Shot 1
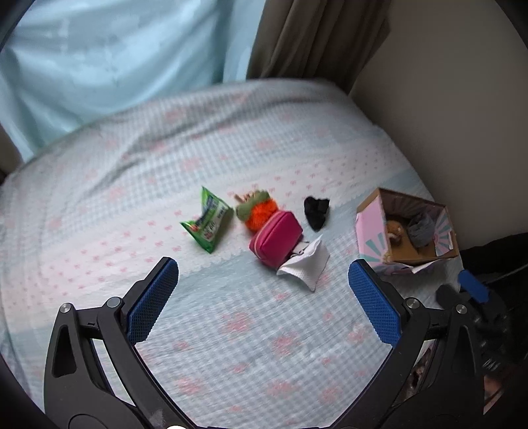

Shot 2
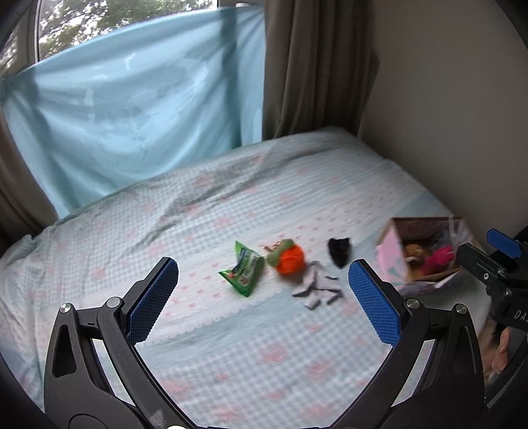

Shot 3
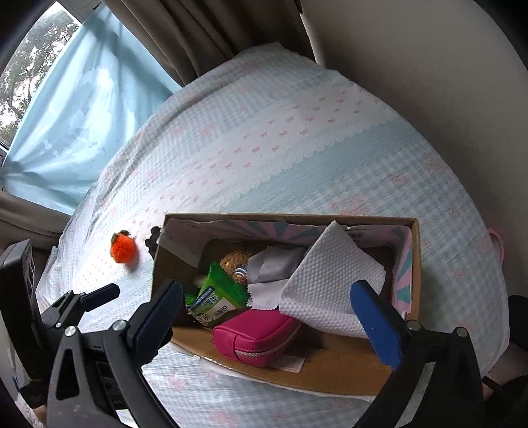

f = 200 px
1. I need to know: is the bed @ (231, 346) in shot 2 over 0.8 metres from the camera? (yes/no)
No.
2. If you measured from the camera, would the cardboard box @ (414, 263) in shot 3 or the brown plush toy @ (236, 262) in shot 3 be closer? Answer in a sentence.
The cardboard box is closest.
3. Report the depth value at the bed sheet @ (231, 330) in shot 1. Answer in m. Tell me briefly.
Depth: 0.307 metres.
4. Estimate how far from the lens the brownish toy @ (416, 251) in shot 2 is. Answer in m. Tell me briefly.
Close to 0.414 metres.
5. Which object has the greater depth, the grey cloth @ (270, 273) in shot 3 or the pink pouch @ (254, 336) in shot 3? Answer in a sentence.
It's the grey cloth.
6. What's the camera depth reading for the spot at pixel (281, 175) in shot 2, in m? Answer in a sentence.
Its depth is about 0.681 metres.
